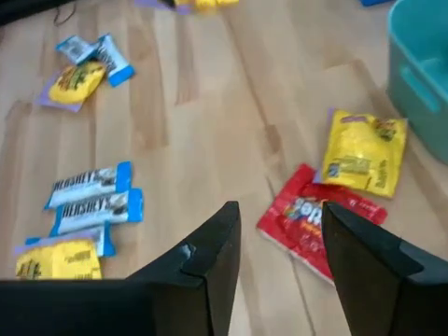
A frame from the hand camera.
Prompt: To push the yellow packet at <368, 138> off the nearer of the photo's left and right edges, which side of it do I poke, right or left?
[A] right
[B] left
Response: [B] left

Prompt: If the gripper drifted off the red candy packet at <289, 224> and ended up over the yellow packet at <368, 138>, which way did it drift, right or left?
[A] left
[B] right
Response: [B] right

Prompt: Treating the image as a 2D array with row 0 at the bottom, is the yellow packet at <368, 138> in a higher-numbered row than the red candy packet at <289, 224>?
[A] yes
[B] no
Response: [A] yes

